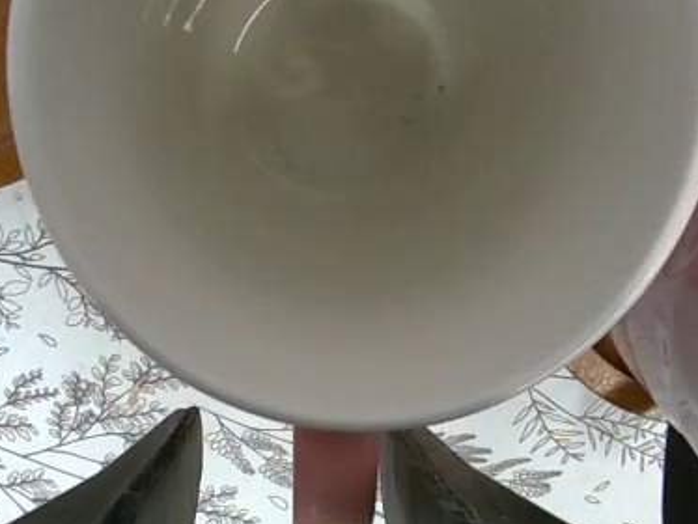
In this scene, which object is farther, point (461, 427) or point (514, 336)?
point (461, 427)

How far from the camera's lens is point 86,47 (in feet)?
0.304

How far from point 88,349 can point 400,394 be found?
13.9cm

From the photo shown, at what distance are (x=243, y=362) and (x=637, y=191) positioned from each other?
5.5 cm

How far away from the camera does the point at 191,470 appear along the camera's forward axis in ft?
0.413

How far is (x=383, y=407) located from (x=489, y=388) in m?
0.014

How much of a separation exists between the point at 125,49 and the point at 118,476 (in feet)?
0.196

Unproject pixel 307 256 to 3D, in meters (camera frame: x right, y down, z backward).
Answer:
(-0.007, -0.001, -0.120)

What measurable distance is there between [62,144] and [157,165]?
0.84 inches

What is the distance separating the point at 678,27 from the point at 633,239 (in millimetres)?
25

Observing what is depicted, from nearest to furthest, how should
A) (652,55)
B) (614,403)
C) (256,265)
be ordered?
1. (652,55)
2. (256,265)
3. (614,403)

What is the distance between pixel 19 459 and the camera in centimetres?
22.0

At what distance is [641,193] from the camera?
0.312 feet

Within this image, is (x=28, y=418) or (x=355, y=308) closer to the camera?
(x=355, y=308)

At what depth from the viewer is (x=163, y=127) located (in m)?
0.114

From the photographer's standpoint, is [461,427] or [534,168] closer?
[534,168]

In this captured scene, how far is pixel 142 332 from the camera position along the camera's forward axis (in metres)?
0.095

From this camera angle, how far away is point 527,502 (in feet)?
0.303

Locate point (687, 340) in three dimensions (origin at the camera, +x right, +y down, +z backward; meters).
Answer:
(0.059, 0.014, -0.131)

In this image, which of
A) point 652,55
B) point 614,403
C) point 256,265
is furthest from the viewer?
point 614,403

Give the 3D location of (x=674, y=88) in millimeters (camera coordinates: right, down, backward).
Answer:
(38, -20, -90)

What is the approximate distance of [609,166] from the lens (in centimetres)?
10.0

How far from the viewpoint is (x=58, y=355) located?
211mm
